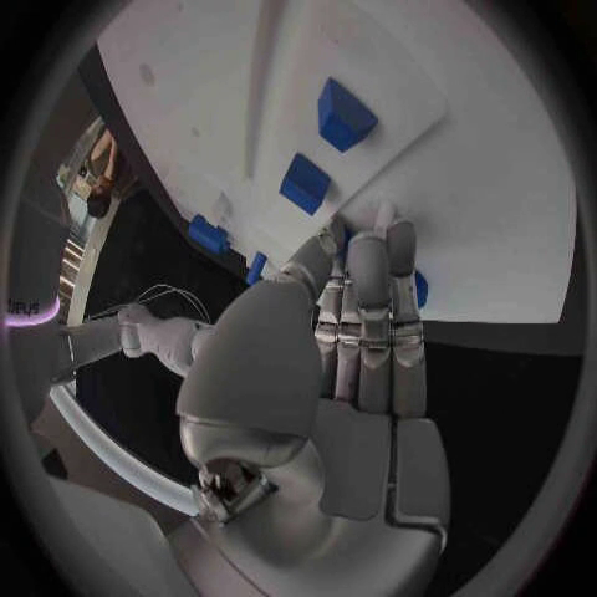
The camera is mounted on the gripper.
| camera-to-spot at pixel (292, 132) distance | 6.6 centimeters |
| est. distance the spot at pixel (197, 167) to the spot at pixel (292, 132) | 10.8 centimeters |
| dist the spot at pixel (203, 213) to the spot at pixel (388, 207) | 23.2 centimeters |
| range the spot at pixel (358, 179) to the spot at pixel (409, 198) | 2.8 centimeters |
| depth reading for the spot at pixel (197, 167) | 11.8 centimeters |
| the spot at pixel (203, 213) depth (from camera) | 20.5 centimeters |
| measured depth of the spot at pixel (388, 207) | 7.7 centimeters |
